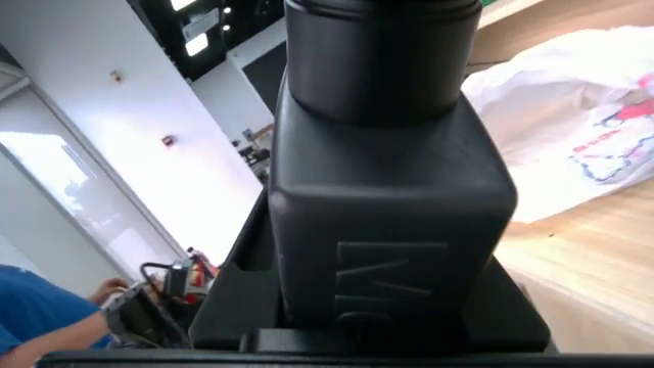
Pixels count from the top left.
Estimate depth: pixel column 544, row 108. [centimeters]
around 55.4 cm
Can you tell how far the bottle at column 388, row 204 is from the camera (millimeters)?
around 48 mm
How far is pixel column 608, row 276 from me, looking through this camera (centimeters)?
around 27.8 cm
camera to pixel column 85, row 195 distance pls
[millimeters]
around 3481 mm
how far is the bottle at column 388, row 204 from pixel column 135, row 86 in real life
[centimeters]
around 442.1 cm
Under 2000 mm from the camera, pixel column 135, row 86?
no
